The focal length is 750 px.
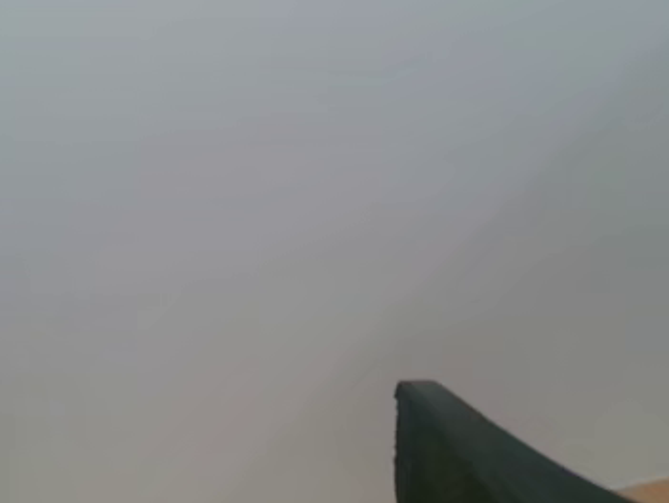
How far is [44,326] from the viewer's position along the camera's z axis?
46.5cm

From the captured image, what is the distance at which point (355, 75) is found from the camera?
44.7 centimetres

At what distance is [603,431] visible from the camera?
538 millimetres

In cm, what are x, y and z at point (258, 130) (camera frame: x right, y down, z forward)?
(-4.7, -7.3, 44.7)

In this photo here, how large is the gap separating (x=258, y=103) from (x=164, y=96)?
5.6 centimetres

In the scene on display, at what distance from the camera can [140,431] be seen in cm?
49.2

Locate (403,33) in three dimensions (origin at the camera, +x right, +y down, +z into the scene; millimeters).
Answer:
(40, -129, 444)

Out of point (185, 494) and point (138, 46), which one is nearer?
point (138, 46)

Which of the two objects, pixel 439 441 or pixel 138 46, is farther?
pixel 138 46

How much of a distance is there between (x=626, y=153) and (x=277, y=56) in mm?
229

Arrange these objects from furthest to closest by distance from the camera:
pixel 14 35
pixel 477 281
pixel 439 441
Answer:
pixel 477 281 > pixel 14 35 > pixel 439 441

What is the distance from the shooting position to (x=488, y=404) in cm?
52.1

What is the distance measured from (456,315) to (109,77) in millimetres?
267

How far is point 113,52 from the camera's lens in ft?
1.388

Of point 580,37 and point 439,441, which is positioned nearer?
point 439,441

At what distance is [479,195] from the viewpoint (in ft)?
1.571

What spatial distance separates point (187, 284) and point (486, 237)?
19.5cm

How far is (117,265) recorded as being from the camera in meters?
0.459

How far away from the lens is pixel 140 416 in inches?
19.28

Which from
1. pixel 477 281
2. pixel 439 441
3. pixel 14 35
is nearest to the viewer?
pixel 439 441

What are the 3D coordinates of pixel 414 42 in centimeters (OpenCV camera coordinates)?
(4.7, -12.4, 44.6)

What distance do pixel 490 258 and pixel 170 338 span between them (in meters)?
0.215
